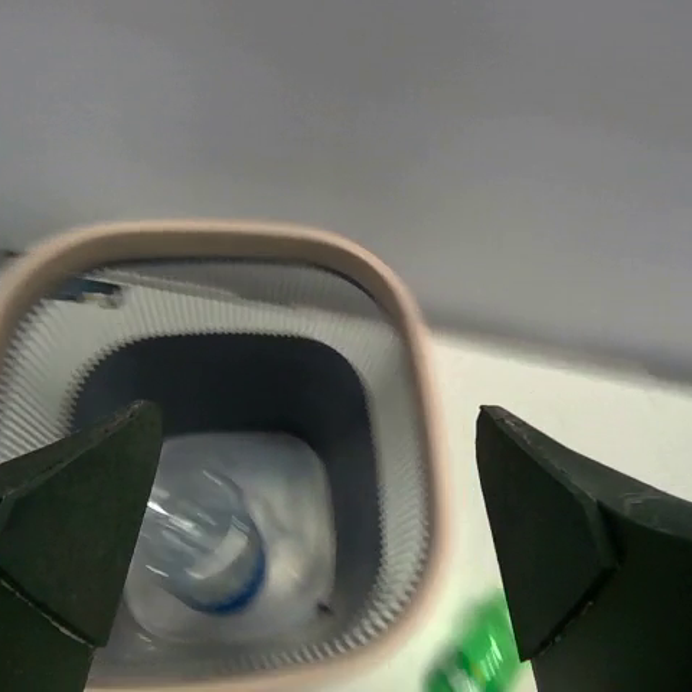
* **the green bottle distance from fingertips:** 44.5 cm
